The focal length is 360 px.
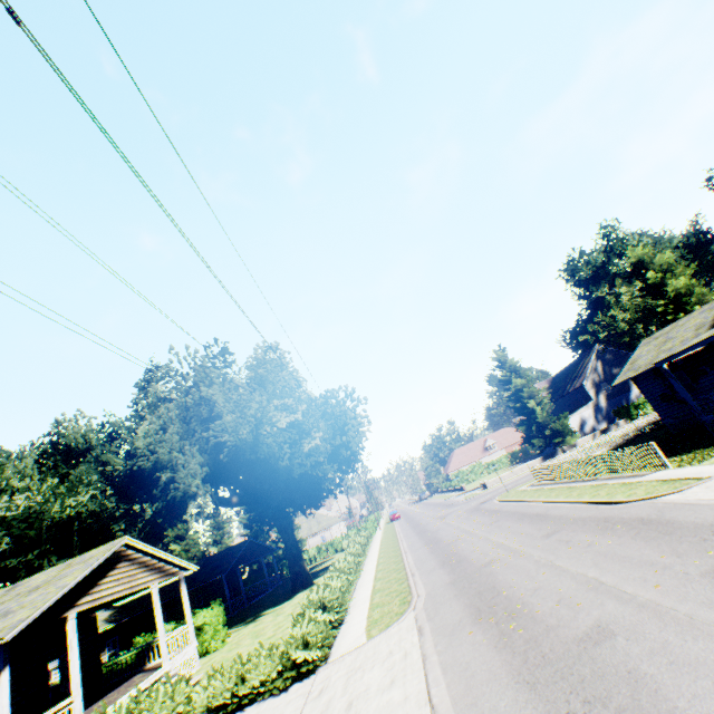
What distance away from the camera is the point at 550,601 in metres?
8.73

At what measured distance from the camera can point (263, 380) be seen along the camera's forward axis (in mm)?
34406

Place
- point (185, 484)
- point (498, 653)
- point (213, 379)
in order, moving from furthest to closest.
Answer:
point (213, 379)
point (185, 484)
point (498, 653)

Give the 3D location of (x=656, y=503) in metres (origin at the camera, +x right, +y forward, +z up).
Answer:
(10.25, 12.22, -5.02)

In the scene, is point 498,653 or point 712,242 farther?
point 712,242

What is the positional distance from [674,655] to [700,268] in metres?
76.9

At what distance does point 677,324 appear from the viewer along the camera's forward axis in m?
25.9

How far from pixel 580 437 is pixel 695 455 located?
3650cm

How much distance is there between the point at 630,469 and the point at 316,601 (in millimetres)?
16541

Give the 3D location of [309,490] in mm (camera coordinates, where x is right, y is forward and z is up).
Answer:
(-4171, 31406, -11728)

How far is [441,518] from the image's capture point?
35531 mm

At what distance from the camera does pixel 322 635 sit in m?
12.0

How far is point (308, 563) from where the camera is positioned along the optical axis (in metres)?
48.9

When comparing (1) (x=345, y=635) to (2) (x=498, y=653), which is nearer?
(2) (x=498, y=653)

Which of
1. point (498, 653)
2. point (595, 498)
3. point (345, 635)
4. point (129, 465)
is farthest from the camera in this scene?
point (129, 465)

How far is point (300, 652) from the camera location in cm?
1115

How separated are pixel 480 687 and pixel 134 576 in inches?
649

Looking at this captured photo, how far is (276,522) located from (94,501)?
20.4m

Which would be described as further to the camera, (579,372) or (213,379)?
(579,372)

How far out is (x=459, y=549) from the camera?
1869 cm

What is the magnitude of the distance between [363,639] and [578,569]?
6991 mm

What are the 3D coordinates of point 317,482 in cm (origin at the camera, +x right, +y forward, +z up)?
(-306, 2761, -971)

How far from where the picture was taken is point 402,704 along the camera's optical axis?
23.5 ft
